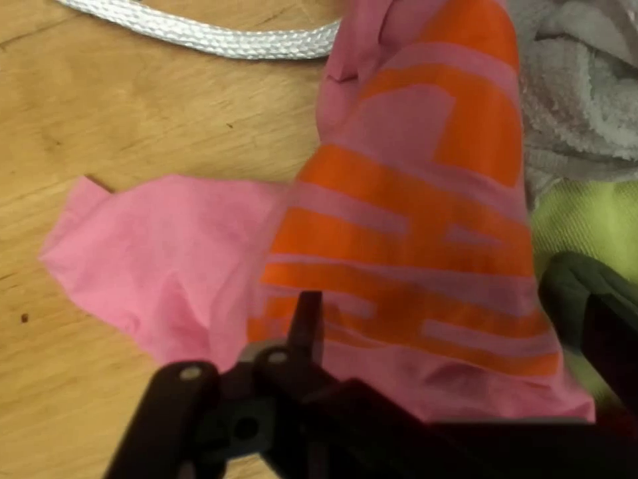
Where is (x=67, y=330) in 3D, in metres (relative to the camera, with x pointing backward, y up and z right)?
(-0.271, -0.049, -0.132)

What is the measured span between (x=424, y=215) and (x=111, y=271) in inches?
6.48

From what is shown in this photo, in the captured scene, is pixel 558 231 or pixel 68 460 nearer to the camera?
pixel 558 231

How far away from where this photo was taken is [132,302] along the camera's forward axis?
0.818 feet

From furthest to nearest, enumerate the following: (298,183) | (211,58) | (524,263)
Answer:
(211,58), (298,183), (524,263)

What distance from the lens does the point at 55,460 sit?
0.900ft

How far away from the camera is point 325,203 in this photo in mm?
164

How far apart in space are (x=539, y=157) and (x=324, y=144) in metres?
0.092

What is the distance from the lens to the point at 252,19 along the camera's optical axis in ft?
0.832

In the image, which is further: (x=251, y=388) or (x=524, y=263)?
(x=524, y=263)

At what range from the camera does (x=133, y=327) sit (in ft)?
0.831

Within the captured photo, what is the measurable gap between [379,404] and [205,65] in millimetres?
217

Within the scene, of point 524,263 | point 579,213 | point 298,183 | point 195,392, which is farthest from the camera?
point 579,213

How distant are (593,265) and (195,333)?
0.186 meters

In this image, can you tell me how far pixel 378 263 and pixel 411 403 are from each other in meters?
0.046

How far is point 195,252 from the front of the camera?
22.8 cm

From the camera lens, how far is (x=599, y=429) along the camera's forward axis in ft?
0.297

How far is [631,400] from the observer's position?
125 mm

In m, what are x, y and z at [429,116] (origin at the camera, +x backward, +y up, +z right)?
(-0.154, 0.040, 0.035)

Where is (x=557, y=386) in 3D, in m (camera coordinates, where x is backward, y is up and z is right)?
(-0.160, -0.050, 0.081)

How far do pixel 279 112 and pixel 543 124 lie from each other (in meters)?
0.130

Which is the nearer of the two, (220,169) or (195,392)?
(195,392)

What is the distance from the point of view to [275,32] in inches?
9.51
